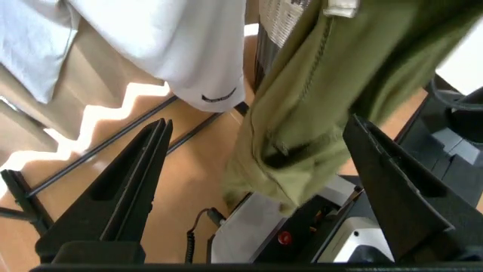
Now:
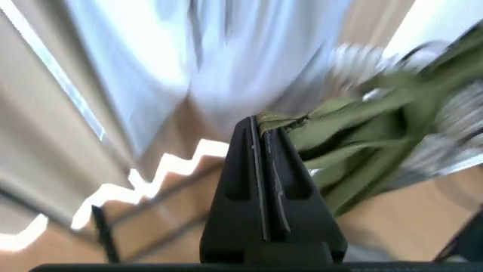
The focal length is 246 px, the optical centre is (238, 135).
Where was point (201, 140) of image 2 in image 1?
[129, 84]
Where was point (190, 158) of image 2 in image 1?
[120, 106]
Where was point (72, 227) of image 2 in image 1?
out of view
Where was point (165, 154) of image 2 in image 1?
[88, 106]
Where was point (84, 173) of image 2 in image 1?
out of view
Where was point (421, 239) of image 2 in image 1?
hidden
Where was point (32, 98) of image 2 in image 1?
out of view
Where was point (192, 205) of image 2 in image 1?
hidden
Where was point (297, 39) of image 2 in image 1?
out of view
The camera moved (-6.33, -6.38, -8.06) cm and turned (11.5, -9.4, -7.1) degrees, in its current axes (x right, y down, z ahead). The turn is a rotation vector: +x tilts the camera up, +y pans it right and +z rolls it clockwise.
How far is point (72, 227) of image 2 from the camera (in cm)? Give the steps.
Same point in image 1: out of view, so can't triangulate
Estimated depth ≈ 89.6 cm
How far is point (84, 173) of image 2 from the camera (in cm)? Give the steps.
Same point in image 1: out of view, so can't triangulate
Estimated depth ≈ 82.3 cm
